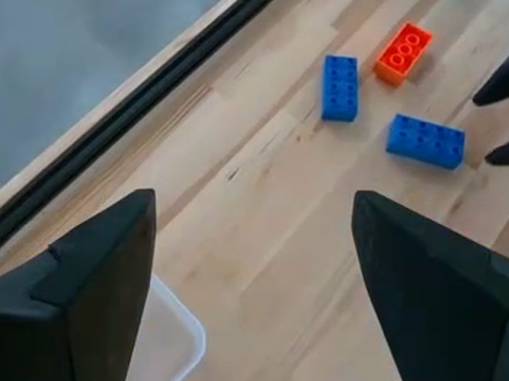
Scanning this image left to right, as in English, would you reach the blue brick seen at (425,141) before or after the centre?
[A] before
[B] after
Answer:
[B] after
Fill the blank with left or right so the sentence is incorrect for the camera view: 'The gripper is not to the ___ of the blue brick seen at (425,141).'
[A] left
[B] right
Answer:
[A] left
